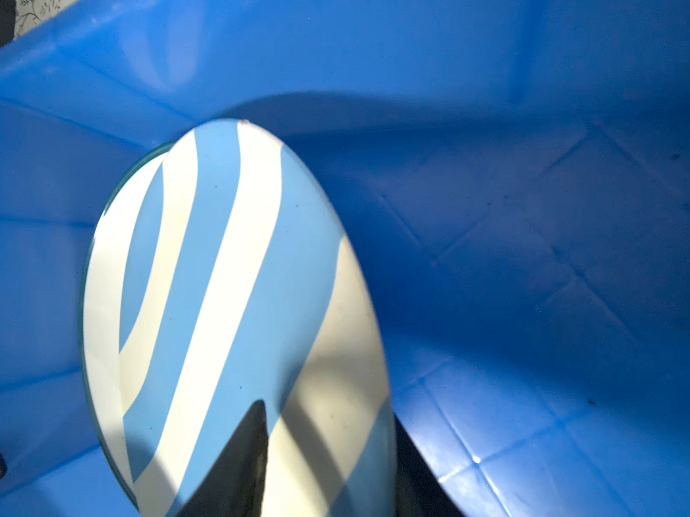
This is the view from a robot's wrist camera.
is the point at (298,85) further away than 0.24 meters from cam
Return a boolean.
False

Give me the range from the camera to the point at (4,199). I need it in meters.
0.145 meters.

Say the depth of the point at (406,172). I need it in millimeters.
137 millimeters.

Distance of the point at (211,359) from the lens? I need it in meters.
0.123 meters.

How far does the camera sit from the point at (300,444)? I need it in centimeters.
8.1 centimeters.

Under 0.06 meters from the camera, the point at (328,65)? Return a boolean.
False

